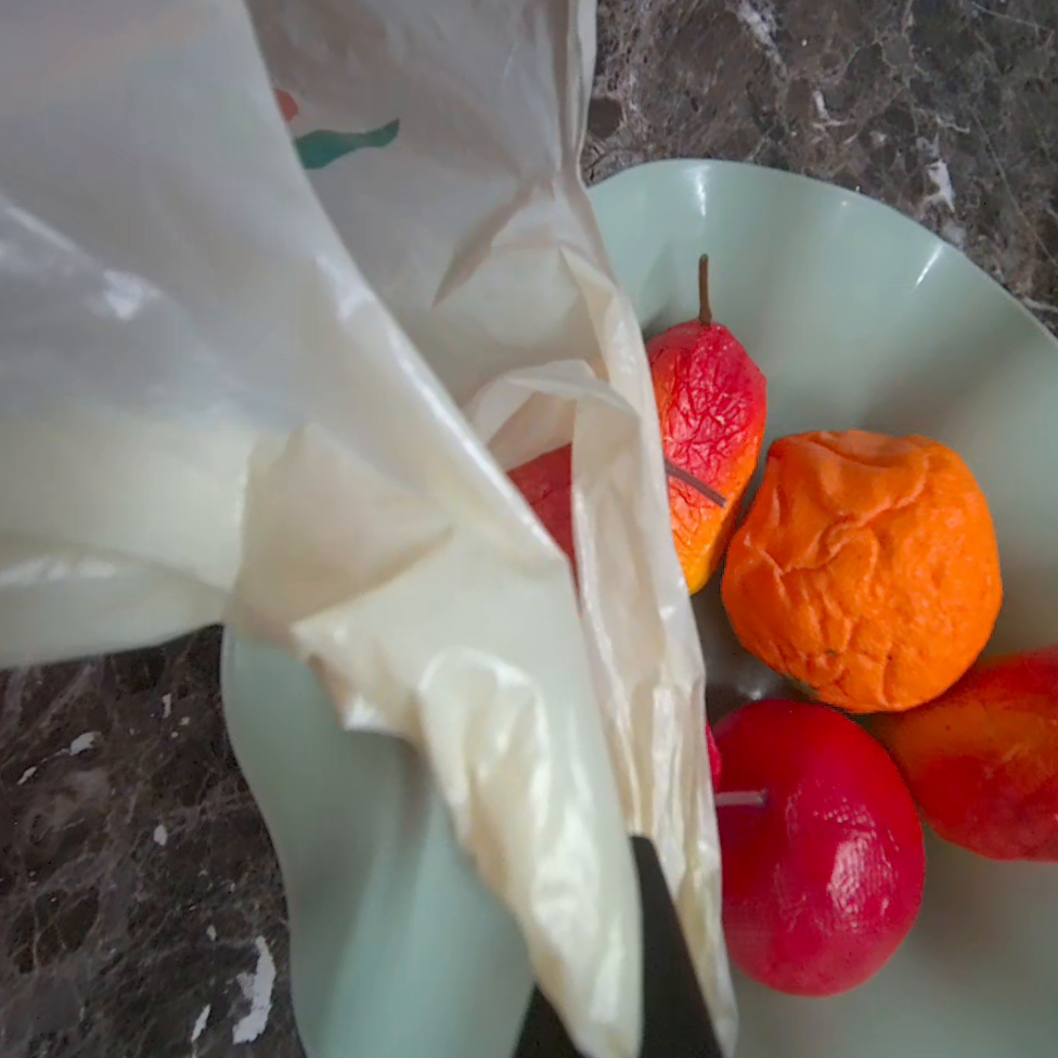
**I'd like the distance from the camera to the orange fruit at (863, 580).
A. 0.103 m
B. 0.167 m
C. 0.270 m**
B

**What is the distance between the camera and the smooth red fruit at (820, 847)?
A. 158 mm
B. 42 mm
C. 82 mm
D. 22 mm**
A

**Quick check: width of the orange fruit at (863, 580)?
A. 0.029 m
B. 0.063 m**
B

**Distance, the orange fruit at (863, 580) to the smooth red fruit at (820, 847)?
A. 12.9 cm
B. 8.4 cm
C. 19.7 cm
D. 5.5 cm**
D

